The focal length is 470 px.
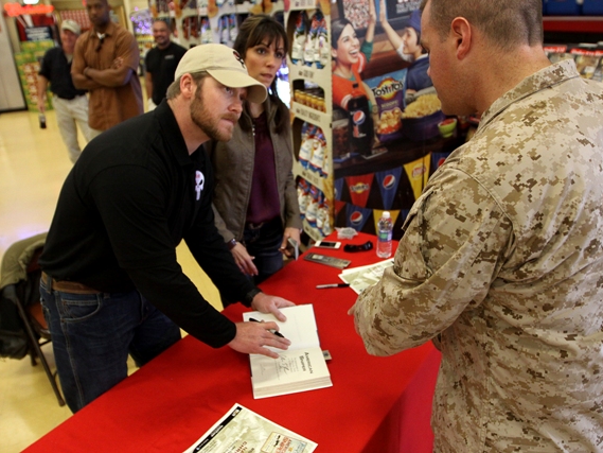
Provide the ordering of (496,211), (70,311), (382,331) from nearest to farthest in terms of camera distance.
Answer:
(496,211) → (382,331) → (70,311)

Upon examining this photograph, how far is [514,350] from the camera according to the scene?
36.8 inches

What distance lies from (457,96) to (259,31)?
3.98ft

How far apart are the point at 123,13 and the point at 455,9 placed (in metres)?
16.5

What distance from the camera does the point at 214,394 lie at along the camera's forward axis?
136 centimetres

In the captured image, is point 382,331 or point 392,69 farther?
point 392,69

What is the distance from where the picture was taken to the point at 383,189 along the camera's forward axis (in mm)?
3430

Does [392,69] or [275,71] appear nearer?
[275,71]

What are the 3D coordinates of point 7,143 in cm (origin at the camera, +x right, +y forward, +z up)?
(-527, 849, 148)

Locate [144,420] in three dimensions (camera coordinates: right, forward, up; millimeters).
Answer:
(-425, 1280, -525)

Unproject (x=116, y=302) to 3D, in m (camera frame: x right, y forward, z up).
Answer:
(-0.62, 1.57, -0.25)

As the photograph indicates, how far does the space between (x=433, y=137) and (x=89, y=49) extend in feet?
11.3

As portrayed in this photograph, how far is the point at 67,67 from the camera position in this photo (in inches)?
201

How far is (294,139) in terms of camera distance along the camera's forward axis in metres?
3.99

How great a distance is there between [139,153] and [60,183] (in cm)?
577

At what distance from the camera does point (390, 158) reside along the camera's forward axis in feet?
10.9

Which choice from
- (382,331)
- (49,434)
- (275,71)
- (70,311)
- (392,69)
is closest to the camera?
(382,331)

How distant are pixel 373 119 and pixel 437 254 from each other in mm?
2446

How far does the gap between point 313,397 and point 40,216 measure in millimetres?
4895

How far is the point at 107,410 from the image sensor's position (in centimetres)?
132

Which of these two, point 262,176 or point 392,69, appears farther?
point 392,69

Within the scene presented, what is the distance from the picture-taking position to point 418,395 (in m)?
1.50

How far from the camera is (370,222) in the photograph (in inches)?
140
